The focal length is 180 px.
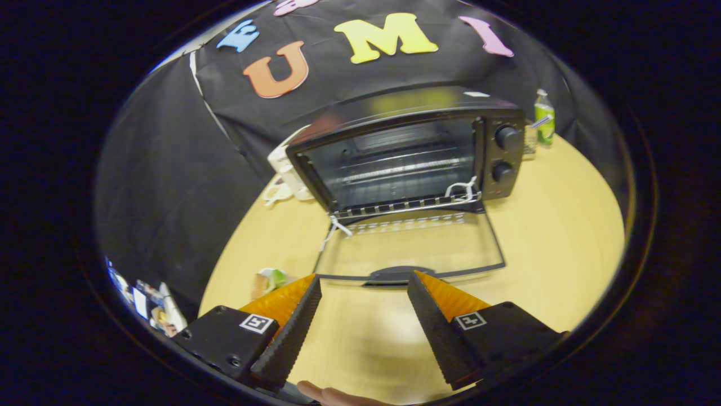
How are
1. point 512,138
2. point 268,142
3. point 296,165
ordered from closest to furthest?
point 512,138, point 296,165, point 268,142

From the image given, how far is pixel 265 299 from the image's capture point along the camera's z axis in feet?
0.30

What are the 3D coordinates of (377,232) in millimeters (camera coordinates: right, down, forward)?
(22, 43, 317)

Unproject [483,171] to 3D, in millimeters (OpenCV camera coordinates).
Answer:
(164, -62, 214)

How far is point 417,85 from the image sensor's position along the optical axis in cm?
49.5

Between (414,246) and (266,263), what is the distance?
0.964ft

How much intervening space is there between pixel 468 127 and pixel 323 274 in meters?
0.32

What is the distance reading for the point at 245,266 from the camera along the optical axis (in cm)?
34.4

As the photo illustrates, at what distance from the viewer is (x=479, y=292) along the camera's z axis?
0.595ft

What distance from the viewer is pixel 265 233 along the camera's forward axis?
415 mm

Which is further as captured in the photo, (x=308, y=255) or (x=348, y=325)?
(x=308, y=255)

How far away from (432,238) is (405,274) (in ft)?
0.28

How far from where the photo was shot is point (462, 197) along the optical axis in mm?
242

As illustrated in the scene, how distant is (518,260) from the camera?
0.617 ft

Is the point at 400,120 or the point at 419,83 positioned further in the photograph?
the point at 419,83

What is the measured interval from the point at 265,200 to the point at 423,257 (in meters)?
0.54

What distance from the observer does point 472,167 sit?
0.22 m

